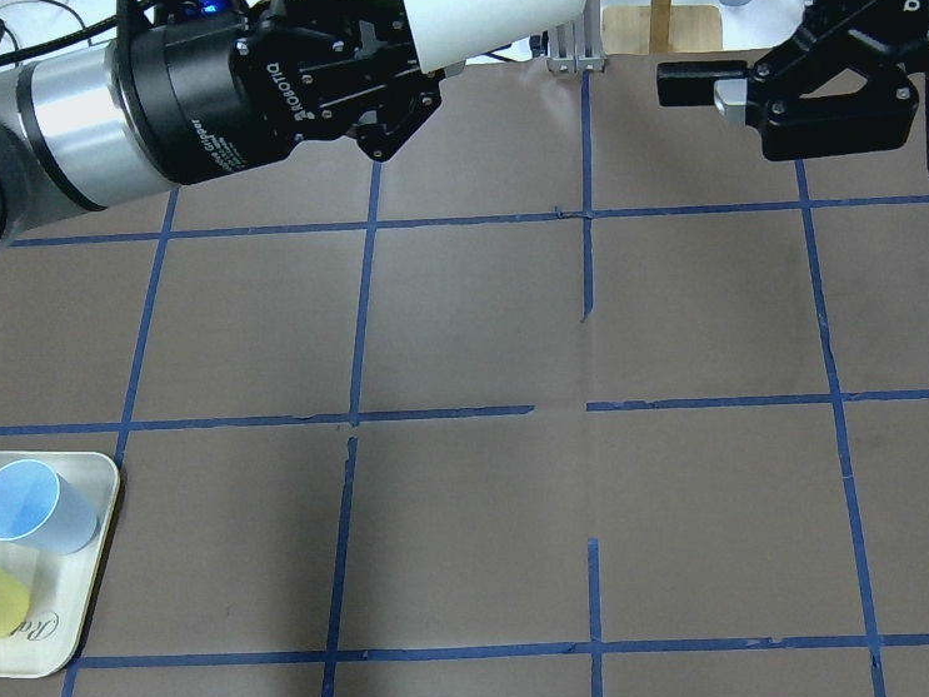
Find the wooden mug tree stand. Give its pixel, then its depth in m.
(663, 26), 1.169 m
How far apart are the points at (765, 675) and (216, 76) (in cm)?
62.4
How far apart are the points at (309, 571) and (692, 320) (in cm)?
45.7
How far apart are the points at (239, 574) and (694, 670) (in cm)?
43.5
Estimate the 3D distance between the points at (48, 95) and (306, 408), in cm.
50.9
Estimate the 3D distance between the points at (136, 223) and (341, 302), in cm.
27.7
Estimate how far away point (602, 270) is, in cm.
94.8
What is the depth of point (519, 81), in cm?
106.4
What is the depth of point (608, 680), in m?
0.770
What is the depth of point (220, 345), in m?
0.939
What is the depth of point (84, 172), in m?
0.429
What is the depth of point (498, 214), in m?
0.988
